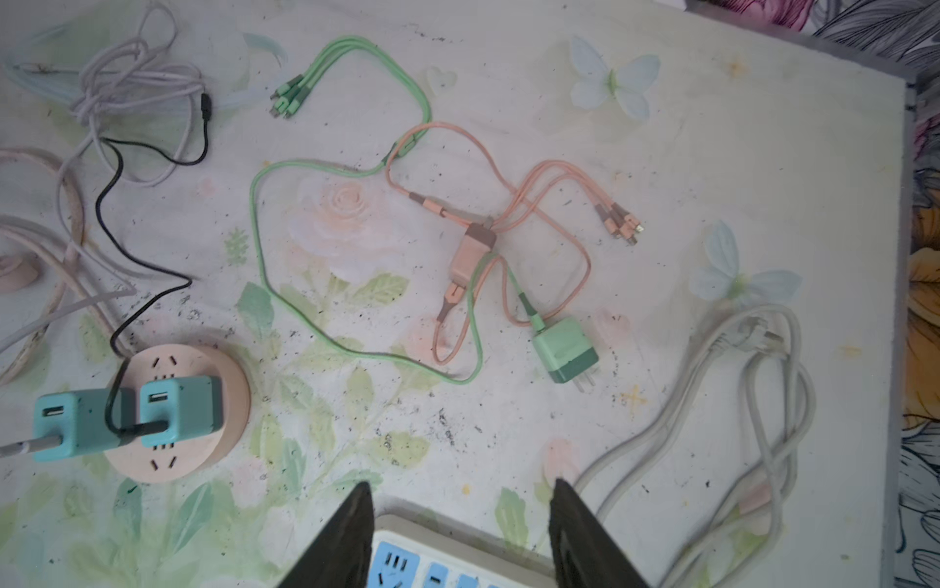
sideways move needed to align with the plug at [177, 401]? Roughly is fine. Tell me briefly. Should be 7 inches left.
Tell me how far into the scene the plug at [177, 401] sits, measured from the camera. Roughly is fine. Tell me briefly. Depth: 9 inches.
